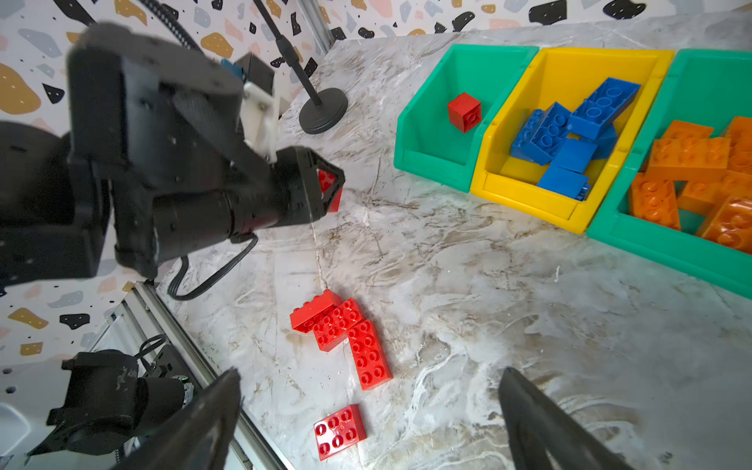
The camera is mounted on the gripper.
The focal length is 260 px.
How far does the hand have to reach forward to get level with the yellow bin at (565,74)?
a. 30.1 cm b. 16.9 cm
a.
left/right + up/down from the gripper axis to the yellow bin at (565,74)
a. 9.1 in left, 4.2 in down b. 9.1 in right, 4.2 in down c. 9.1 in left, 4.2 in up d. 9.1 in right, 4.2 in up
d.
